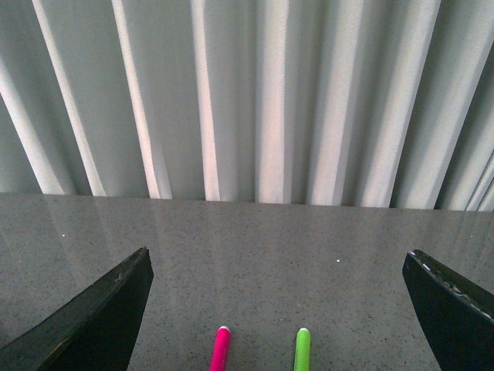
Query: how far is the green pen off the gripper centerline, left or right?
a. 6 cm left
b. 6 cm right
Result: b.
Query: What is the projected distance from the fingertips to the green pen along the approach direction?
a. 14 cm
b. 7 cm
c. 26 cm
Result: a.
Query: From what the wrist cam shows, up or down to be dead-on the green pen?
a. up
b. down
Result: b.
